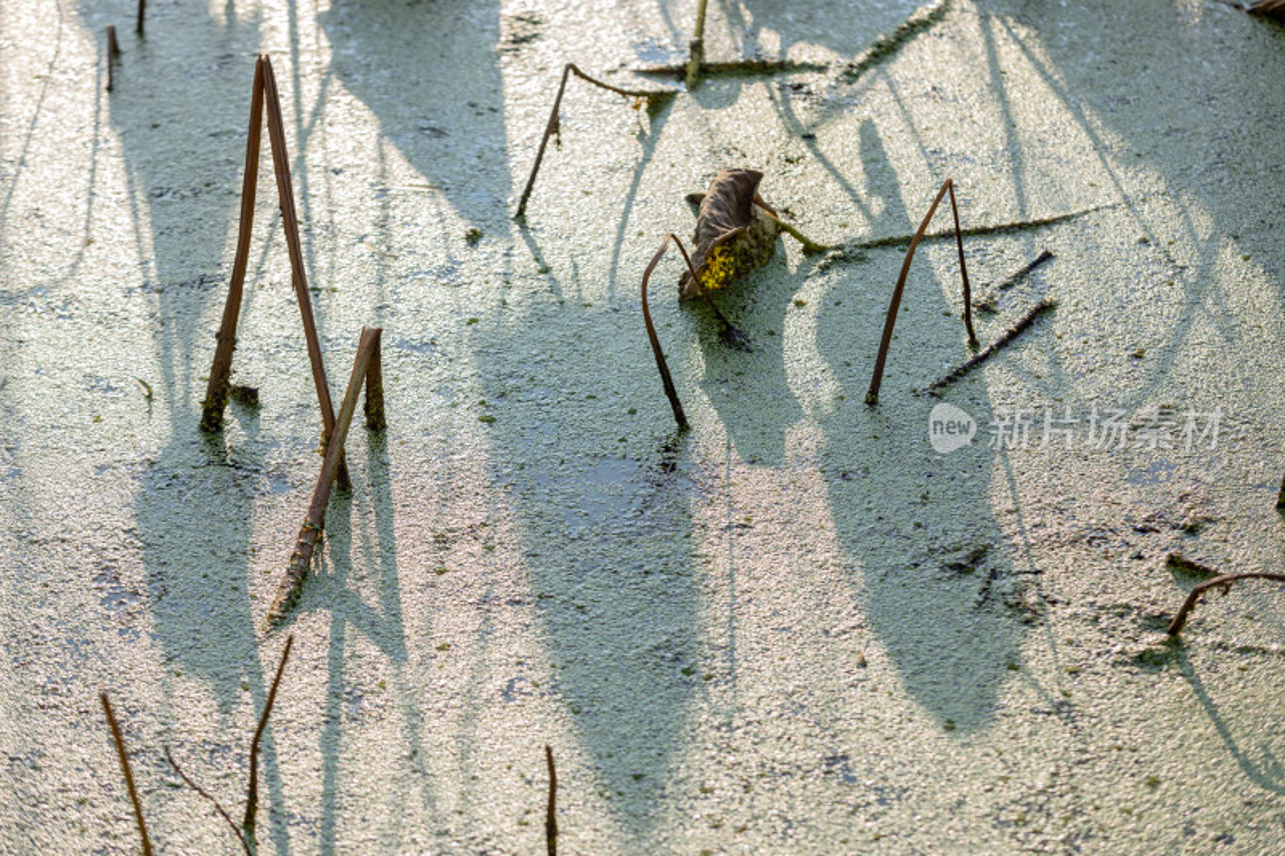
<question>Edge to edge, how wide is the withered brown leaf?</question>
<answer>0.3 ft</answer>
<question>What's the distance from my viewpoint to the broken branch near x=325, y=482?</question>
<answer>5.6 ft</answer>
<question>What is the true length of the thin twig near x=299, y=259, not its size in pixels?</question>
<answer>1.3 ft</answer>
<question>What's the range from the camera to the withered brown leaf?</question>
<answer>6.5 ft</answer>
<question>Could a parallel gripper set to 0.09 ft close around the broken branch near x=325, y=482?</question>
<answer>Yes</answer>
